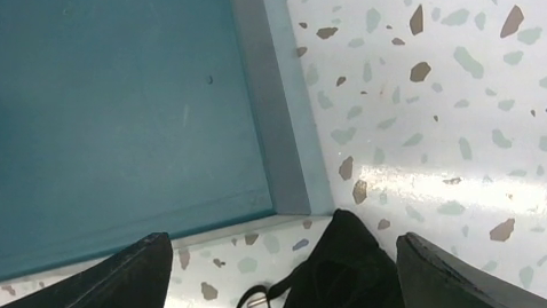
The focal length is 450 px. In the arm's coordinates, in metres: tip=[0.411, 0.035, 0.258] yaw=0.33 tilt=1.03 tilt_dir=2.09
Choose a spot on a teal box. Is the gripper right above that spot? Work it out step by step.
Teal box: pixel (95, 77)
Spot straight below the gripper: (365, 243)
Offset right in the picture ≈ -0.150 m
Offset up in the picture ≈ 0.104 m
Picture right, in the arm's axes = (cos(yaw), sin(yaw)) = (cos(0.33), sin(0.33)) = (0.946, 0.324)
Picture up, in the arm's axes = (-sin(yaw), cos(yaw)) = (-0.324, 0.946)
Move = offset right · picture right + offset up · picture up = -0.150 · (0.946, 0.324) + 0.104 · (-0.324, 0.946) = (-0.176, 0.050) m
Target = tip + move = (0.411, 0.035) + (-0.176, 0.050) = (0.235, 0.085) m
Distance to move = √((-0.176)² + 0.050²) = 0.183 m
Lined up (within 0.02 m)? 0.183 ≥ 0.02, so no
